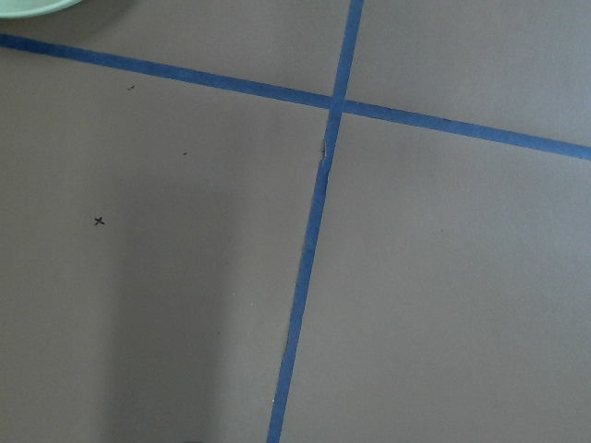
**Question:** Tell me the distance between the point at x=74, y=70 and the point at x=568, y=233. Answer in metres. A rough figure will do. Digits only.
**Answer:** 0.41

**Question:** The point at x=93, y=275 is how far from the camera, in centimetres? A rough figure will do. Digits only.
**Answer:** 34

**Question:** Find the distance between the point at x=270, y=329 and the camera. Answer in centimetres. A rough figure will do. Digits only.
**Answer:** 34

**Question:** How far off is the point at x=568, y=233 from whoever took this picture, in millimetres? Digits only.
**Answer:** 348

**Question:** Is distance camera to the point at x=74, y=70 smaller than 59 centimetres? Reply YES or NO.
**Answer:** YES

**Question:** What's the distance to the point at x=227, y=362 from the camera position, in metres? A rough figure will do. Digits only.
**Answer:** 0.34

